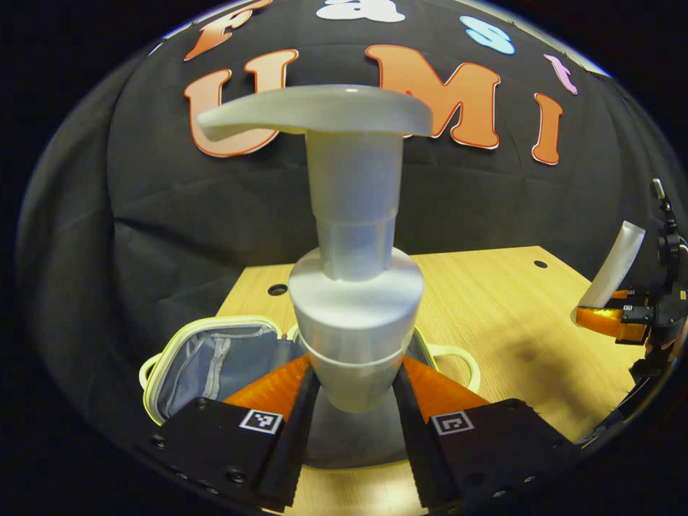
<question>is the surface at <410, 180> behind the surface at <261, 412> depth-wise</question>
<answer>Yes</answer>
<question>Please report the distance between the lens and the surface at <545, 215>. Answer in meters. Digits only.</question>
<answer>0.581</answer>
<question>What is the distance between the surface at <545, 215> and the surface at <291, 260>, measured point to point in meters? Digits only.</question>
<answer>0.921</answer>
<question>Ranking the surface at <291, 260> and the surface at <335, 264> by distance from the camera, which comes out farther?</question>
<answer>surface at <291, 260></answer>
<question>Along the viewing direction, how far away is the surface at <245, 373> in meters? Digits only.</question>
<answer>0.304</answer>
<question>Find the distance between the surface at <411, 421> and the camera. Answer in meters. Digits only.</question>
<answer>0.066</answer>
